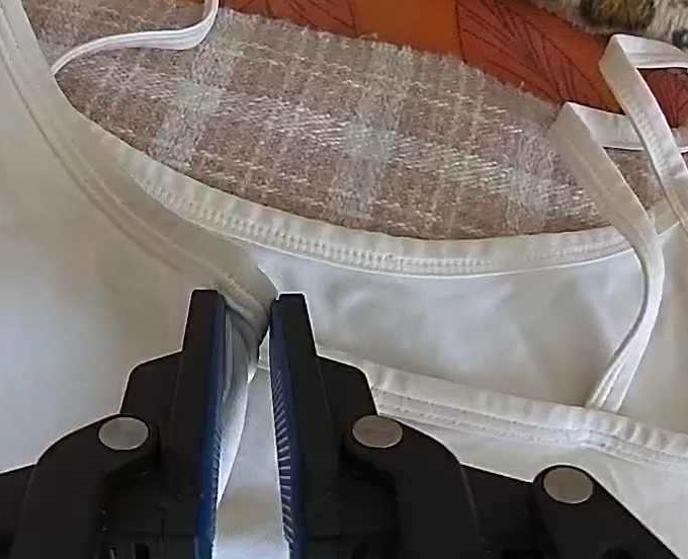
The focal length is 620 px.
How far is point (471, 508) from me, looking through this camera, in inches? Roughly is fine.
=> 3 in
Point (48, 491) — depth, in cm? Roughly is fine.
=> 7 cm
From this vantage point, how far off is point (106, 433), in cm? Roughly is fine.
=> 8 cm
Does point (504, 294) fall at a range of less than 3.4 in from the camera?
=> No
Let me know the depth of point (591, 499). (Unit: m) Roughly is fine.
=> 0.07 m
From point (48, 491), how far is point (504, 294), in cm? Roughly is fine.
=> 12 cm
